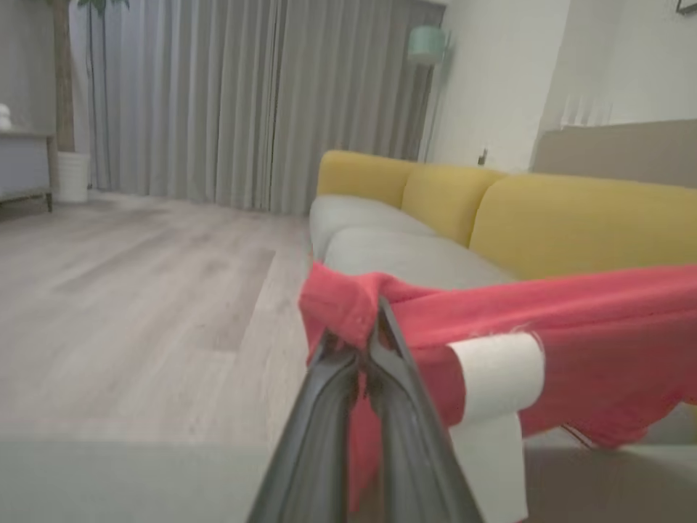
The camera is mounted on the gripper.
**Question:** The sofa at 620,225 is how far from the camera, in metres?
**Answer:** 0.79 meters.

**Question:** How much distance lies between pixel 532,74 and the sofa at 620,225, point to point, in metres?
**Answer:** 1.30 meters.

**Question:** In this picture, how far from the camera is pixel 372,191, in metres?
**Answer:** 2.67 meters.

**Question:** From the camera, how far is pixel 416,128, in metres?
**Answer:** 3.44 meters.

**Question:** Give the 3D distance separating pixel 416,128 and pixel 454,198. Measure in metres.
**Answer:** 1.99 meters.

